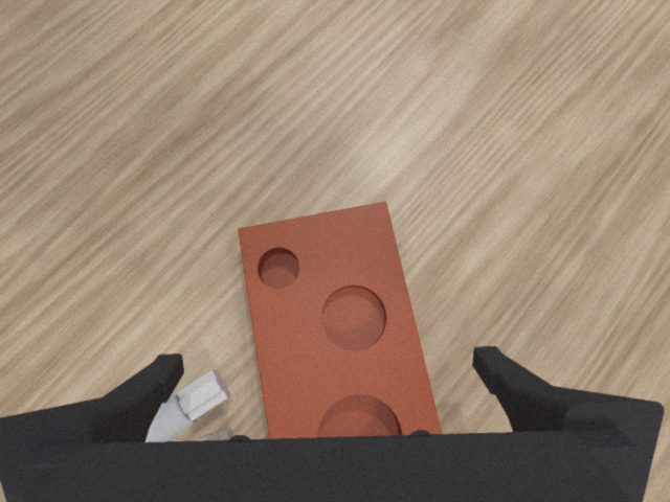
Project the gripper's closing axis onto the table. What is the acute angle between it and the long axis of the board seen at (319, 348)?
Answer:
around 80 degrees
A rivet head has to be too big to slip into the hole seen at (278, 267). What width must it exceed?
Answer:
around 1.6 cm
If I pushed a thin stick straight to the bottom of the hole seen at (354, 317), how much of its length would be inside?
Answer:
around 0.6 cm
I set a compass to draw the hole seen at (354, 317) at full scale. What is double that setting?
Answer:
around 2.4 cm
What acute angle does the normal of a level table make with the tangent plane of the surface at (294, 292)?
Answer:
around 90 degrees
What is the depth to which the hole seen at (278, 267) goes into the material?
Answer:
around 1.0 cm
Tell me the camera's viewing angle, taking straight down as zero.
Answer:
around 14 degrees
